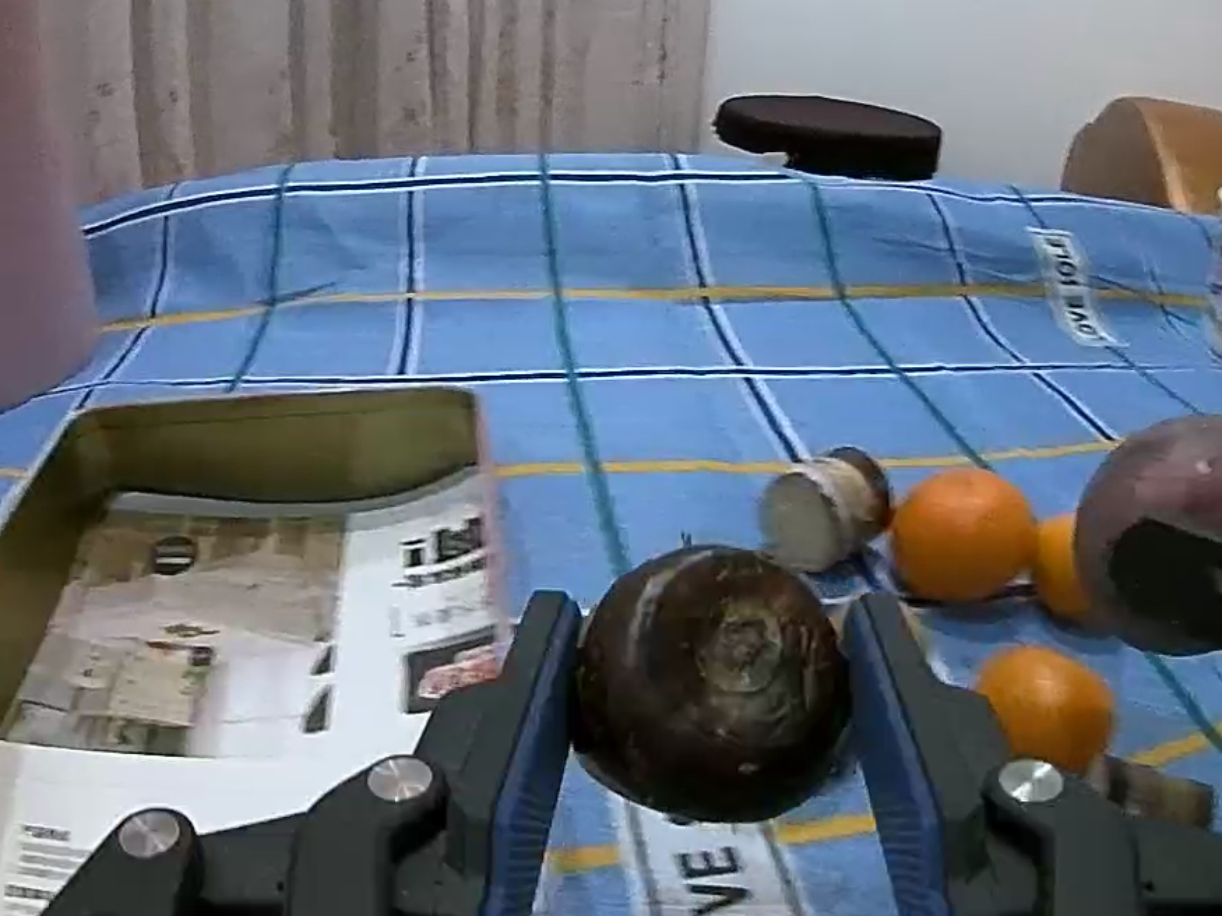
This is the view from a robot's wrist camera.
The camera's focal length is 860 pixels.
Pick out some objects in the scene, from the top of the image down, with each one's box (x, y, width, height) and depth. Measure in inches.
black round stool: [714, 94, 227, 88], 82.2 in
orange fruit: [891, 466, 145, 136], 9.9 in
orange fruit: [1032, 512, 59, 109], 9.9 in
orange fruit: [975, 645, 139, 130], 7.5 in

